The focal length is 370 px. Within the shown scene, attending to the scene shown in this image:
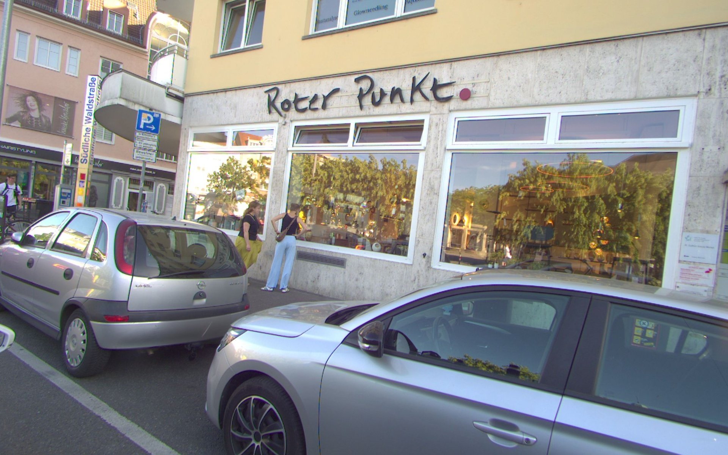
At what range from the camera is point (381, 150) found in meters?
7.00

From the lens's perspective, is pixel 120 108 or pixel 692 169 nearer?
pixel 692 169

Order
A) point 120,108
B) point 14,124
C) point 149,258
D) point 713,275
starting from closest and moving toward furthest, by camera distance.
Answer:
point 149,258 → point 713,275 → point 120,108 → point 14,124

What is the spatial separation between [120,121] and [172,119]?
6.57 feet

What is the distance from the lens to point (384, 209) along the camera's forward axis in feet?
40.0

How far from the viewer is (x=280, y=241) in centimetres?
730

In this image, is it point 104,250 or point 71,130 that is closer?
point 104,250

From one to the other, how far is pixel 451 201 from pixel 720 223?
343 cm

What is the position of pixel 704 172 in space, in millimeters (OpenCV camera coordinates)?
(4216, -783, 4658)

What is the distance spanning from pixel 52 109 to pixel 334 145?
23.2 meters

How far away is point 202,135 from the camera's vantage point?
1042 centimetres

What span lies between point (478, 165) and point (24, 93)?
82.6 feet

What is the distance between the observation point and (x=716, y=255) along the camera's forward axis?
4.58m

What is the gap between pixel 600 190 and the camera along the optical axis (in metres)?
12.4

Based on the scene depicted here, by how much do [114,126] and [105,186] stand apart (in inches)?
594

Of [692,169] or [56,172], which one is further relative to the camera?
[56,172]

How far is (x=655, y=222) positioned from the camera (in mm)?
7335

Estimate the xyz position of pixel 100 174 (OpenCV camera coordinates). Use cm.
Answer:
(-1676, -387, 2365)

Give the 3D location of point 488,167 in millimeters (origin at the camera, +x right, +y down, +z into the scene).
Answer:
(3714, -2055, 11350)

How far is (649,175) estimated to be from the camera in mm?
8817

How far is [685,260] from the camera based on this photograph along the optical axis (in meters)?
4.73

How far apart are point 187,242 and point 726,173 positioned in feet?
20.6

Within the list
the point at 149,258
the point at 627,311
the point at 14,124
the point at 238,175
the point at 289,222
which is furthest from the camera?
the point at 14,124
